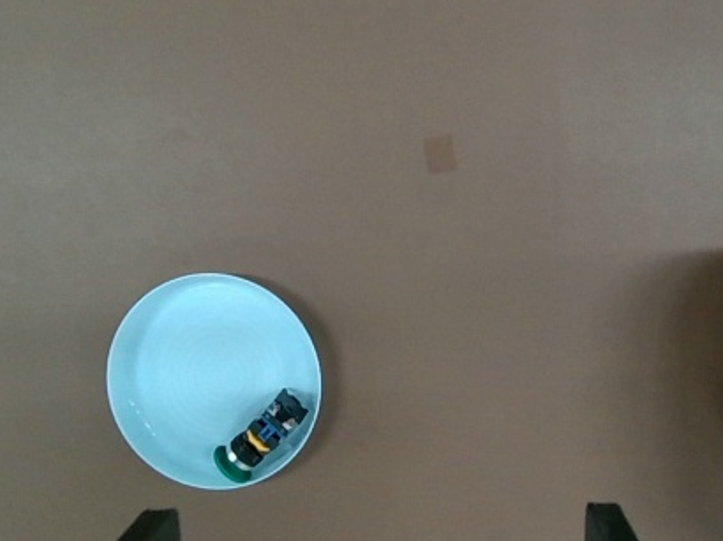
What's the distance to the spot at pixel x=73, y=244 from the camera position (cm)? It's roughly 62.0 cm from the lens.
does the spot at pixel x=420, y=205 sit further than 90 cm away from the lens no
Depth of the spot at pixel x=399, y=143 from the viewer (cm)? Its depth is about 56.6 cm.
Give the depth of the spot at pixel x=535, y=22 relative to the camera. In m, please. 0.539 m from the camera.
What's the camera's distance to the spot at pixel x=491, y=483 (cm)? The spot at pixel x=491, y=483 sits about 57.6 cm away.
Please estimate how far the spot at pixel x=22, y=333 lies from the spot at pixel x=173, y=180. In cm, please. About 19.6 cm apart.
